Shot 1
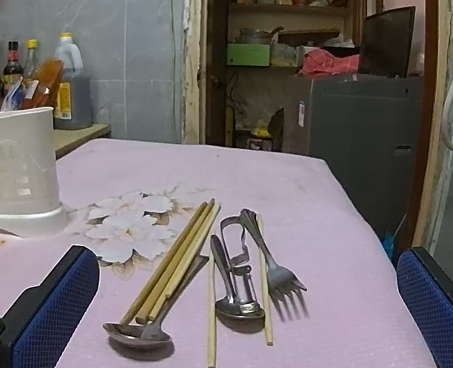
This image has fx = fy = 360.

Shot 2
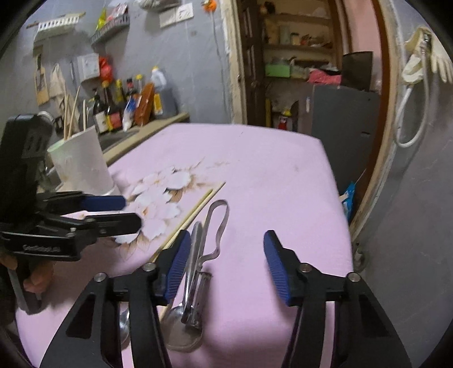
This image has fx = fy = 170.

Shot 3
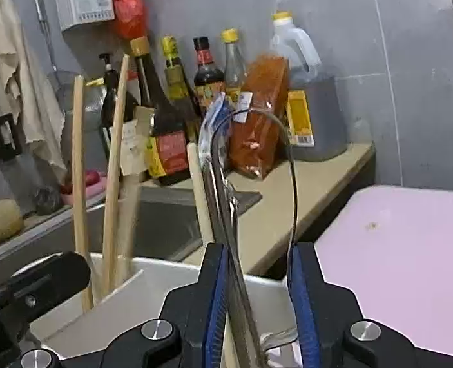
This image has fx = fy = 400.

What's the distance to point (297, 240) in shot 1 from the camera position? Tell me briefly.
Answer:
Around 35.2 centimeters.
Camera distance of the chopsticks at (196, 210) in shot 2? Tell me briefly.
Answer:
Looks like 22.2 centimeters.
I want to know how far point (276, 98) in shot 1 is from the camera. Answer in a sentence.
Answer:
I'd estimate 213.9 centimeters.
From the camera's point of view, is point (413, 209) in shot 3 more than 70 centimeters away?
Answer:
No.
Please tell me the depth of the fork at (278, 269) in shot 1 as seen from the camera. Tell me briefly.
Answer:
29.1 centimeters or so.
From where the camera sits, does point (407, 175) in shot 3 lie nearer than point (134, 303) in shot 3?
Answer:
No.
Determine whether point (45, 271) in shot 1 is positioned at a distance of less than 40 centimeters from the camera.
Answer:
Yes.
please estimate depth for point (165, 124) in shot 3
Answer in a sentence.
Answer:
It's roughly 69.0 centimeters from the lens.
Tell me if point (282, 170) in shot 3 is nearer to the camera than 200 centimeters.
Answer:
Yes.
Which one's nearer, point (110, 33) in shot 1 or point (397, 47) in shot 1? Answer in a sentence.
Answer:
The nearer one is point (110, 33) in shot 1.
